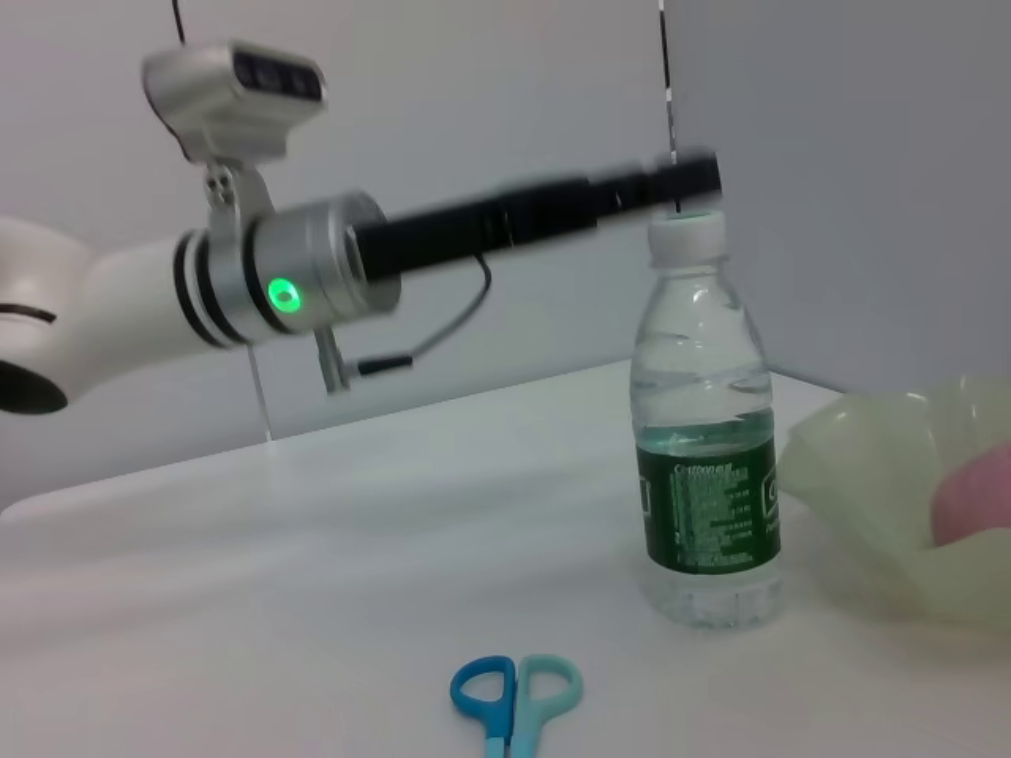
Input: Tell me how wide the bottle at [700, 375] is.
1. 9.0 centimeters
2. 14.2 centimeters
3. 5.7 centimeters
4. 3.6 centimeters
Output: 3.
